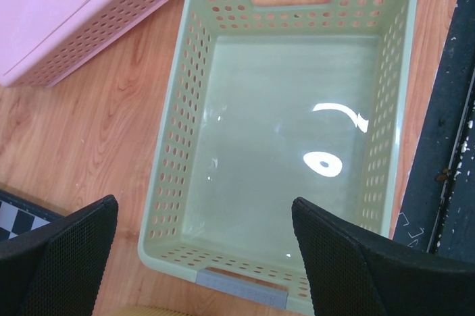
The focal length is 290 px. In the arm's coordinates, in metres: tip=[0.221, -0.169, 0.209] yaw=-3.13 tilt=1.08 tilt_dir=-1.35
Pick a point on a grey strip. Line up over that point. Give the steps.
Grey strip: pixel (260, 294)
Where the gripper would land: (265, 209)
Offset right in the picture ≈ 0.007 m
Offset up in the picture ≈ -0.072 m
Picture right, in the arm's axes = (cos(yaw), sin(yaw)) = (cos(-3.13), sin(-3.13)) = (-1.000, -0.012)
Picture up, in the arm's axes = (-sin(yaw), cos(yaw)) = (0.012, -1.000)
Move = offset right × picture right + offset up × picture up = 0.007 × (-1.000, -0.012) + (-0.072) × (0.012, -1.000) = (-0.008, 0.072) m
Target = tip + move = (0.221, -0.169) + (-0.008, 0.072) = (0.213, -0.097) m
Length of the move = √((-0.008)² + 0.072²) = 0.072 m
Lined up before moving (within 0.02 m)? 0.072 ≥ 0.02, so no
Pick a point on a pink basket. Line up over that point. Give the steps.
Pink basket: pixel (36, 37)
Where the gripper would land: (265, 209)
Offset right in the picture ≈ -0.267 m
Offset up in the picture ≈ 0.207 m
Picture right, in the arm's axes = (cos(yaw), sin(yaw)) = (cos(-3.13), sin(-3.13)) = (-1.000, -0.012)
Picture up, in the arm's axes = (-sin(yaw), cos(yaw)) = (0.012, -1.000)
Move = offset right × picture right + offset up × picture up = -0.267 × (-1.000, -0.012) + 0.207 × (0.012, -1.000) = (0.269, -0.204) m
Target = tip + move = (0.221, -0.169) + (0.269, -0.204) = (0.490, -0.373) m
Length of the move = √(0.269² + (-0.204)²) = 0.338 m
Lined up before moving (within 0.02 m)? 0.338 ≥ 0.02, so no
